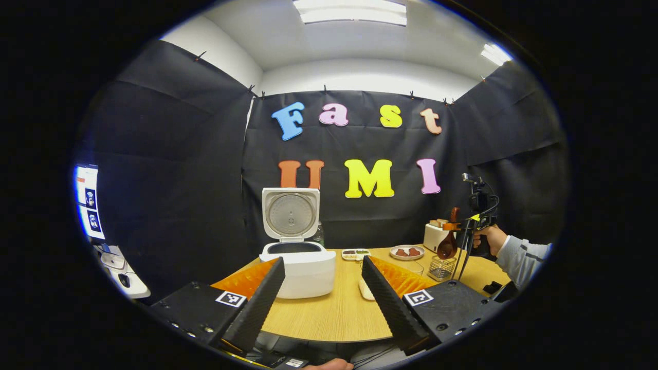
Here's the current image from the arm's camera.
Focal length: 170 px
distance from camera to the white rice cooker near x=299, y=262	35.5 centimetres
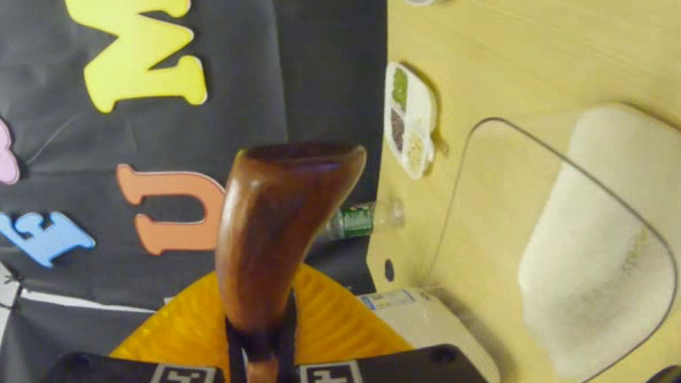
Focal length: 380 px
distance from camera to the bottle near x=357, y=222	66.1 centimetres
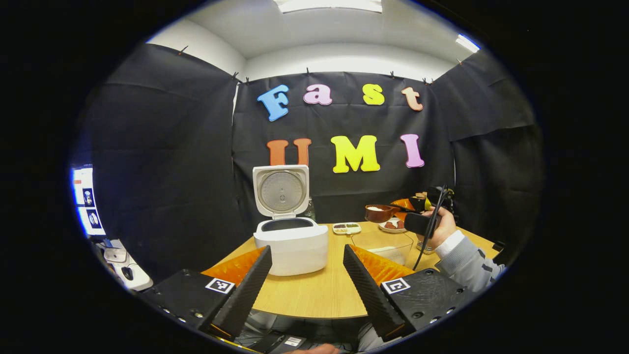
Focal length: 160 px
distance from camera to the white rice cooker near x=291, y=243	36.1 centimetres
